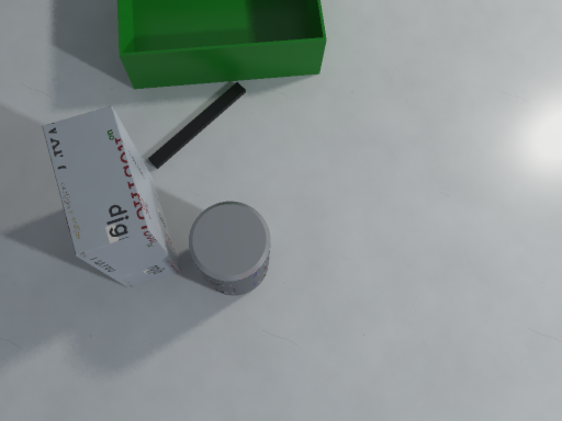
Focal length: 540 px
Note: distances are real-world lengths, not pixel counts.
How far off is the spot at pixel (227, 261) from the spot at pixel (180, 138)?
20.2 cm
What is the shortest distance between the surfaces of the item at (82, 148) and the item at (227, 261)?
2.1 cm
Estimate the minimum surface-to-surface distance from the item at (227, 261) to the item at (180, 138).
10.2 cm
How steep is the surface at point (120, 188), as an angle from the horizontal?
0°
